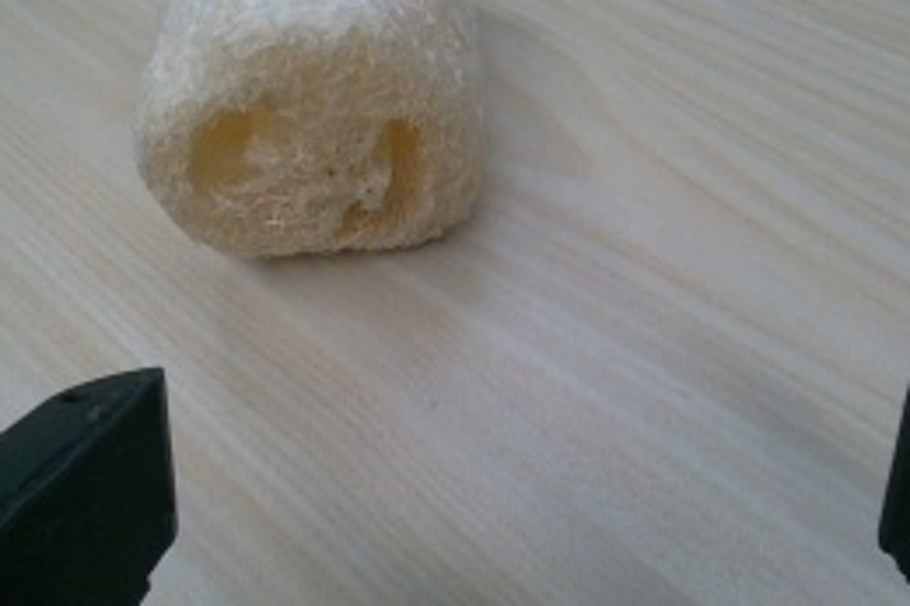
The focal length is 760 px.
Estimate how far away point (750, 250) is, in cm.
16.5
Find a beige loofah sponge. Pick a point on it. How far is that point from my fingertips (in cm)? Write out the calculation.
Where the fingertips would meet: at (510, 383), depth ≈ 11.2 cm
Beige loofah sponge: at (309, 117), depth ≈ 12.6 cm
Forward = object depth - fingertip depth = 12.6 - 11.2 = 1.4 cm
Right of the fingertips ≈ -3.2 cm
Down from the fingertips ≈ -4.3 cm
Distance = sqrt(forward^2 + right^2 + down^2) = sqrt(1.4^2 + (-3.2)^2 + (-4.3)^2) = 5.5 cm
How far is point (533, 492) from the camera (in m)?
0.141
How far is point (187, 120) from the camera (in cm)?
12.1
